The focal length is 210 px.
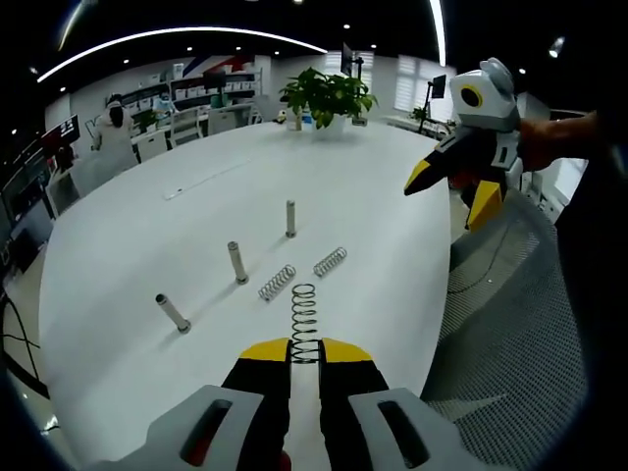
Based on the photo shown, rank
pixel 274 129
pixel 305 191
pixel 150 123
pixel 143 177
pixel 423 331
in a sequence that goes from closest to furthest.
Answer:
1. pixel 423 331
2. pixel 305 191
3. pixel 143 177
4. pixel 274 129
5. pixel 150 123

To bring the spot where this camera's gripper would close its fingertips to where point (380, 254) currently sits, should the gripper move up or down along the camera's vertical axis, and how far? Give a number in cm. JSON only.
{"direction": "up", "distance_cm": 4.4}

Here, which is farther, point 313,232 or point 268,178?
point 268,178

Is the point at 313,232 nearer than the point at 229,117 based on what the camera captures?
Yes

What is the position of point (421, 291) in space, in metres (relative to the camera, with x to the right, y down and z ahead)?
(0.147, 0.062, 0.240)

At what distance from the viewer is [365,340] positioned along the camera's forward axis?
193 millimetres

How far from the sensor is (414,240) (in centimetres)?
31.9

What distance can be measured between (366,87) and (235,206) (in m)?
0.71

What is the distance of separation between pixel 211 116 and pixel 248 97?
5.19 meters

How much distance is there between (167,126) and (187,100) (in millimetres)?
2517

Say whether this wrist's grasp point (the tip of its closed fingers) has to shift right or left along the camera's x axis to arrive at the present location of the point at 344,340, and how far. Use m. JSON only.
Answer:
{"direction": "right", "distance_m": 0.032}

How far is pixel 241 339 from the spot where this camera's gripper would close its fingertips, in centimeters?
10.9

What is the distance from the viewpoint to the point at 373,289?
0.797ft

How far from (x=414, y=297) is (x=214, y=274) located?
259 mm

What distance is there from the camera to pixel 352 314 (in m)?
0.22

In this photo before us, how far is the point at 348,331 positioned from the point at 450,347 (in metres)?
0.13

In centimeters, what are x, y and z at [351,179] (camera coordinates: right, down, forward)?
(10.6, -16.5, 49.6)

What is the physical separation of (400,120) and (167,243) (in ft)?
12.21

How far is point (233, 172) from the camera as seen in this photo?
20.27 inches

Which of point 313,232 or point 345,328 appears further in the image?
point 313,232

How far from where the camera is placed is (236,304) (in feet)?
0.72

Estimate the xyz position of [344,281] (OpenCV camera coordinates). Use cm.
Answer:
(4.4, 4.5, 25.2)

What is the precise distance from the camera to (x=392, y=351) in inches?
7.15

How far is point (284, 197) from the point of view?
405mm

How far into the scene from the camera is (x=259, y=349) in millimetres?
87

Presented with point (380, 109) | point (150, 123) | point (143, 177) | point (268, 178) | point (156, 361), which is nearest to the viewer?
point (156, 361)

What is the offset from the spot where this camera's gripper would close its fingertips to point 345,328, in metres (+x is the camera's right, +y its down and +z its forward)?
(0.035, 0.029, 0.088)
